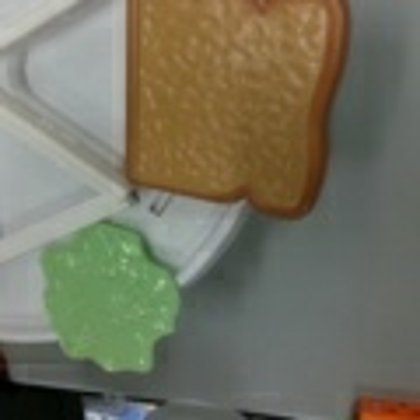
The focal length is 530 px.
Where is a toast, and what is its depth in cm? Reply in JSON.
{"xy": [229, 99], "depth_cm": 19.9}
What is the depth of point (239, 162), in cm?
20.6
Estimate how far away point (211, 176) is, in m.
0.21
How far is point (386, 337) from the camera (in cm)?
34.3
